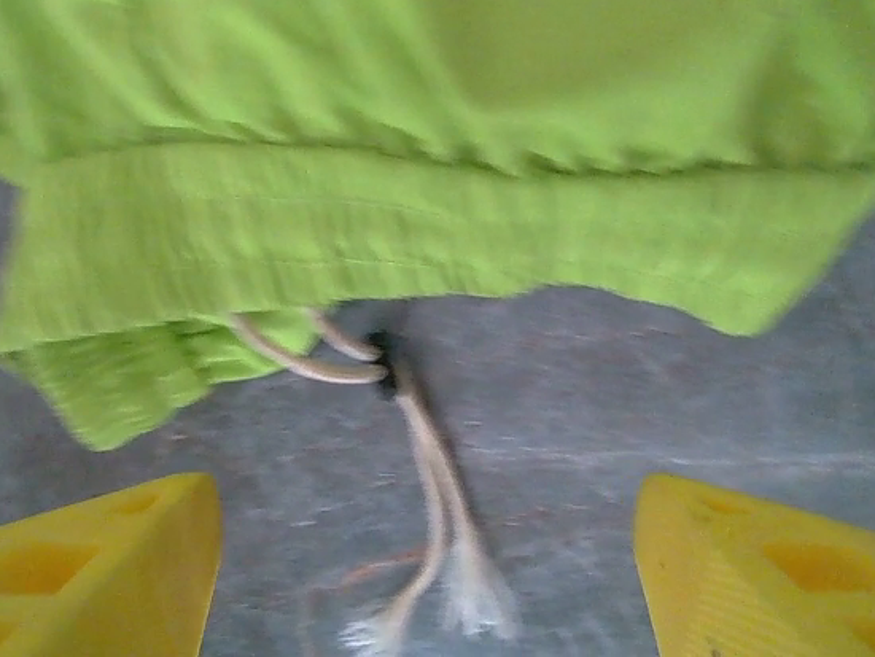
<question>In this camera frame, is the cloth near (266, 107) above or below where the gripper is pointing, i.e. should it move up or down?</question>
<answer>up</answer>
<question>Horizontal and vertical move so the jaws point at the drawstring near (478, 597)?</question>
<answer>1.9 cm to the right, then 14.1 cm down</answer>
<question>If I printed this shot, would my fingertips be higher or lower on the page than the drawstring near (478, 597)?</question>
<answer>higher</answer>
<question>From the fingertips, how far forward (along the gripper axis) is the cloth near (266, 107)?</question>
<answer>7.2 cm</answer>
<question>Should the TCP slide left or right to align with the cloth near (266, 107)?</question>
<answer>left</answer>
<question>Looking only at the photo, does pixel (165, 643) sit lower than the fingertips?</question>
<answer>yes</answer>
